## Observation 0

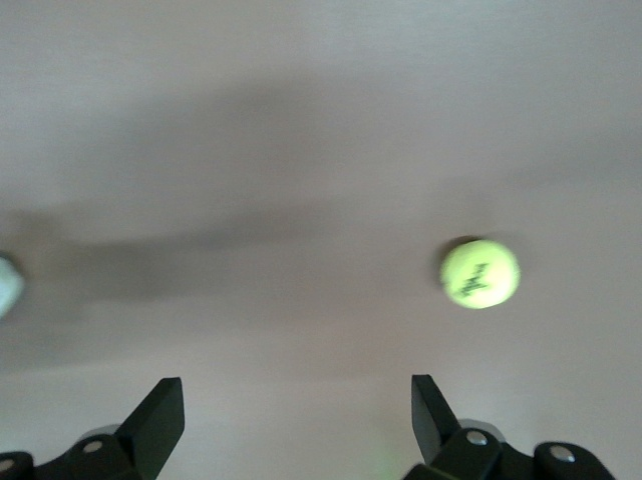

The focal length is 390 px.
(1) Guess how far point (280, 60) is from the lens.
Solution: 0.343 m
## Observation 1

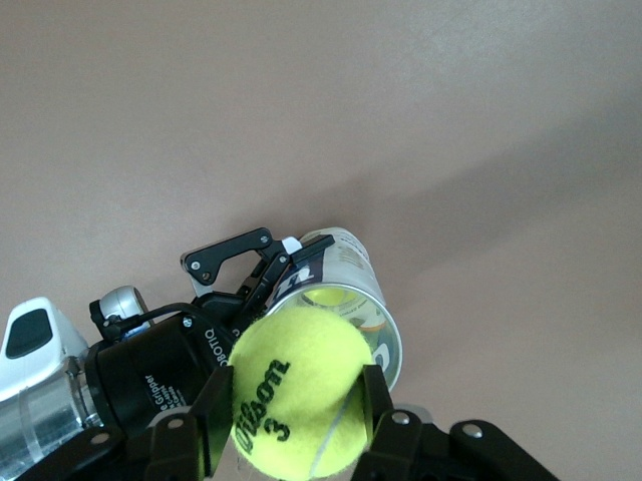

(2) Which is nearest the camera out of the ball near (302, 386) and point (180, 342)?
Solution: The ball near (302, 386)
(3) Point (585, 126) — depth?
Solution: 0.356 m
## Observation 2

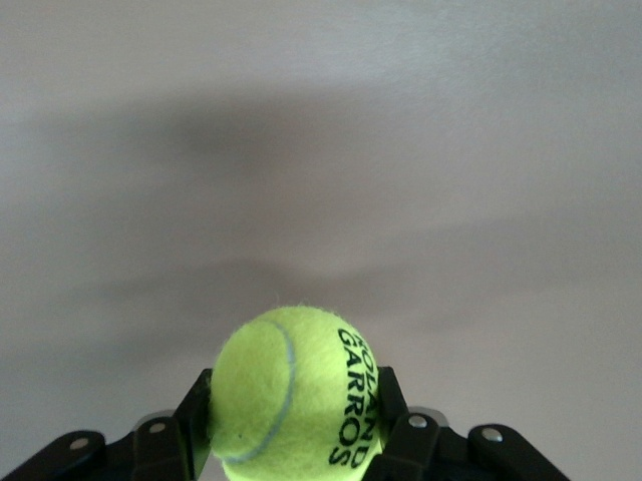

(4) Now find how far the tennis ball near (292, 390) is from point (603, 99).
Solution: 0.208 m
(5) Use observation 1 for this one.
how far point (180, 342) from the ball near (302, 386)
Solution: 0.100 m
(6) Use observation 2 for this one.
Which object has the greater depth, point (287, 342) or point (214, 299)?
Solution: Point (214, 299)
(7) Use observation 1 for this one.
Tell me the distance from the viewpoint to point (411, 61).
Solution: 0.354 m
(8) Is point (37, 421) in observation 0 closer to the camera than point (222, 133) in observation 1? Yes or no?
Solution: No
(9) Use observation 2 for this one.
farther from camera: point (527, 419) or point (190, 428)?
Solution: Point (527, 419)
